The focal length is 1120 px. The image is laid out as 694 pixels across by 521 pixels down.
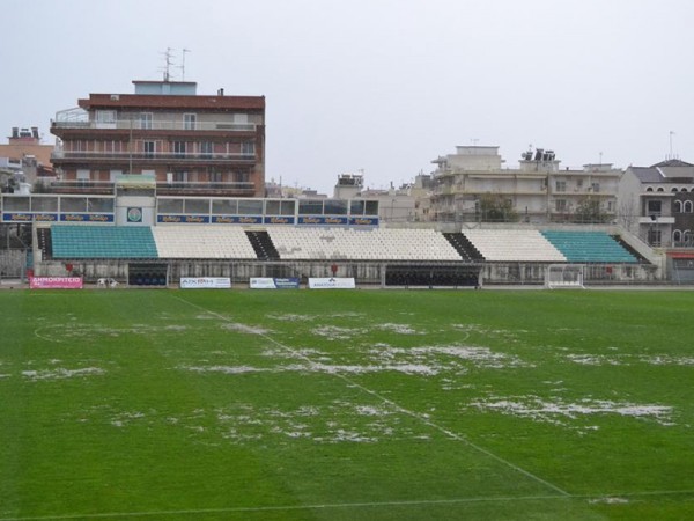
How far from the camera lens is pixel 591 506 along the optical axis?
17.5 meters

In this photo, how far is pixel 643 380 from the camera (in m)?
31.1

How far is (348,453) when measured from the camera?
68.9 feet

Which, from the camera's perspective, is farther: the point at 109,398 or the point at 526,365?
the point at 526,365

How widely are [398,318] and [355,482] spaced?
32171 mm

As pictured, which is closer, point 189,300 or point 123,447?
point 123,447

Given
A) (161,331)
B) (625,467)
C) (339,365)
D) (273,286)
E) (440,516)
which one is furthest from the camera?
(273,286)

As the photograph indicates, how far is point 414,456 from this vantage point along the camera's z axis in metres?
20.9

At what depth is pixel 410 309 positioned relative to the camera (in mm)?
56500

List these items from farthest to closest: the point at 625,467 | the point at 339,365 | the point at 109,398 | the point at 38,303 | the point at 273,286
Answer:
the point at 273,286, the point at 38,303, the point at 339,365, the point at 109,398, the point at 625,467

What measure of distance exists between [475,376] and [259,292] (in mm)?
38837

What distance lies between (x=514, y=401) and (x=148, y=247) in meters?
54.5

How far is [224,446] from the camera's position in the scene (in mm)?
21484

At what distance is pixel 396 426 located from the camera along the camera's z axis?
23844mm

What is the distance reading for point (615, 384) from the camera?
99.2 feet

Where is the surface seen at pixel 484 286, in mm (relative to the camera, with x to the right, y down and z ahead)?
(9675, 1837, 78812)

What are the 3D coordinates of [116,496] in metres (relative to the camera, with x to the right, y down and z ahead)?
(-3.64, 3.71, 17.61)

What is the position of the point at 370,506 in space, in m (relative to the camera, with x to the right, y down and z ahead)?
(0.37, 3.80, 17.25)

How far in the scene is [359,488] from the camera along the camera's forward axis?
18.4 m

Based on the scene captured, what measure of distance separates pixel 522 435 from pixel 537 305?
38698mm

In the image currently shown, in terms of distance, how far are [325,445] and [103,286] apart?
172 ft

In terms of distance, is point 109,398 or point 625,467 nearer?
point 625,467

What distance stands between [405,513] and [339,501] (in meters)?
1.16
